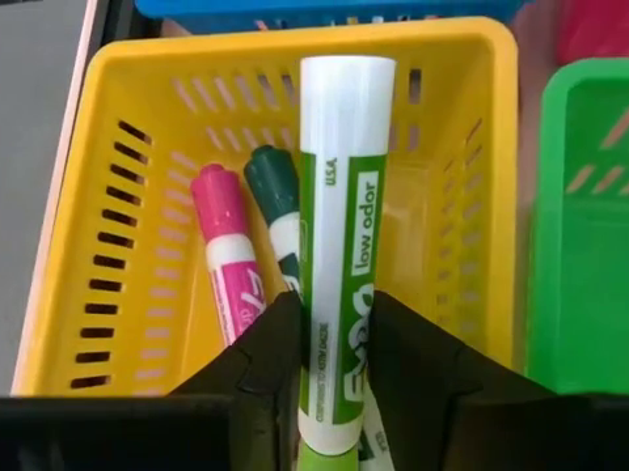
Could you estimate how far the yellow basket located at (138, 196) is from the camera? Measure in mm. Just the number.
133
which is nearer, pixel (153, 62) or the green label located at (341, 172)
green label located at (341, 172)
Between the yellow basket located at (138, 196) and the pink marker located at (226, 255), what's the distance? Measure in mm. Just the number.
34
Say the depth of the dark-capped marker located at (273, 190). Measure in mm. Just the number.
141
